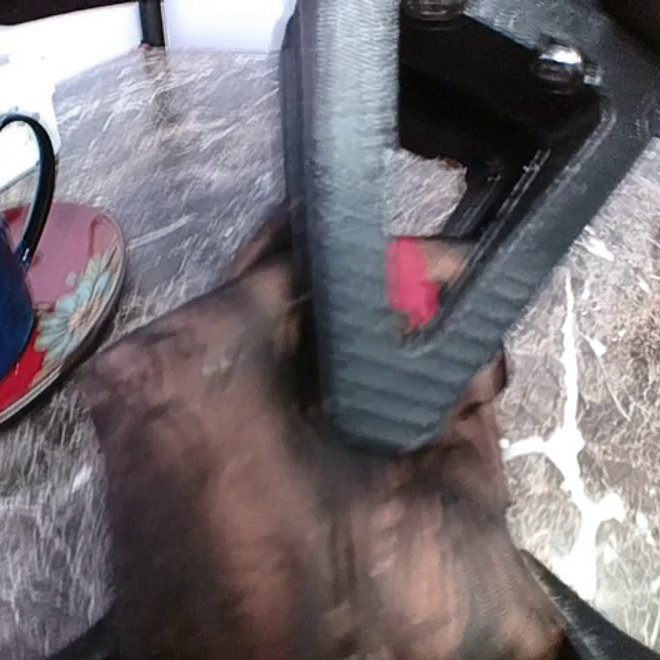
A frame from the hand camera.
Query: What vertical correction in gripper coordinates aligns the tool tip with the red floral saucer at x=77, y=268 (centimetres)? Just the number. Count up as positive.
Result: 3.5
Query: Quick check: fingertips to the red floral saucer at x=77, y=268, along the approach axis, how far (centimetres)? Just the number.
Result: 12.6
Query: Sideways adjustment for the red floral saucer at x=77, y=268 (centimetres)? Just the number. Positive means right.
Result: -12.2
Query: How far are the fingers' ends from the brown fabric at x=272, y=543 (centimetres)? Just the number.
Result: 5.3
